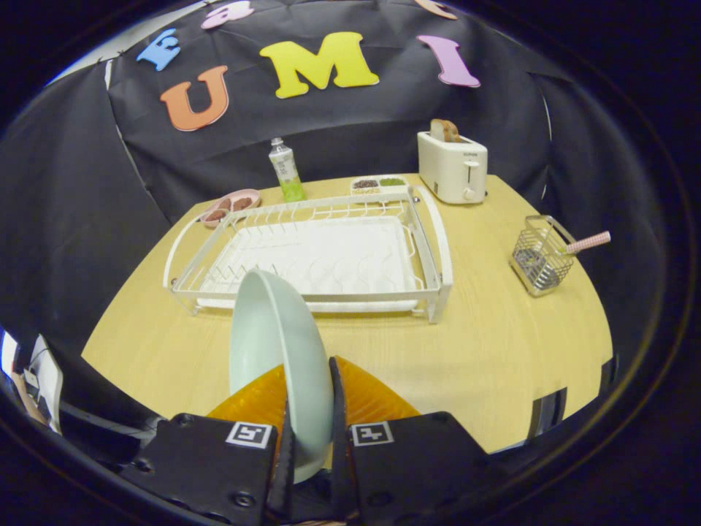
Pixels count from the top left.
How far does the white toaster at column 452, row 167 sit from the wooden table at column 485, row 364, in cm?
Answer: Straight line: 45.5 cm.
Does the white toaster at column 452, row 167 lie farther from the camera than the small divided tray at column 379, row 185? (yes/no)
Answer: No
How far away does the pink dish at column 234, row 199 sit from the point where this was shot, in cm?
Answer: About 72.0 cm from the camera.
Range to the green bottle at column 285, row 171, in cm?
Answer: Approximately 54.8 cm.
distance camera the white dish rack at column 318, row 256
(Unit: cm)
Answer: It's roughly 44.0 cm from the lens.
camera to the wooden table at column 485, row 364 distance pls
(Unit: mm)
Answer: About 247 mm.
